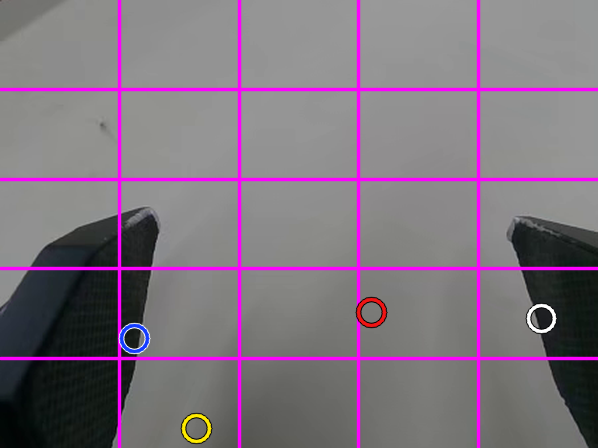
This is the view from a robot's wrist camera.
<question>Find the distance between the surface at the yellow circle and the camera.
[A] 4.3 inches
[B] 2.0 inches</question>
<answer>A</answer>
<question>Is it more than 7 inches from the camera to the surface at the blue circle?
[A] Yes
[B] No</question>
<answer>B</answer>
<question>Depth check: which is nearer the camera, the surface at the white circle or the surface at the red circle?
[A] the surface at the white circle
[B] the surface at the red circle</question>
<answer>A</answer>
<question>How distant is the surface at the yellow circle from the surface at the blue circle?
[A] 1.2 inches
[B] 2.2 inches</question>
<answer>A</answer>
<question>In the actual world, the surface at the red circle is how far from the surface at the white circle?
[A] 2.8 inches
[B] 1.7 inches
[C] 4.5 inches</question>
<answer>B</answer>
